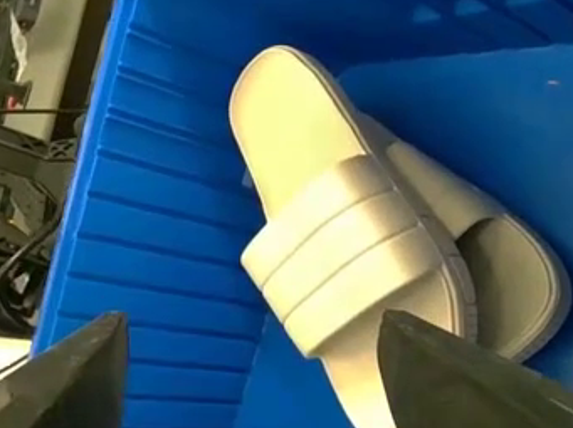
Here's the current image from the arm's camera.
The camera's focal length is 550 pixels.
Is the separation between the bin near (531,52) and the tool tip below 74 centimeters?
yes
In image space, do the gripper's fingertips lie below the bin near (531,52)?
yes
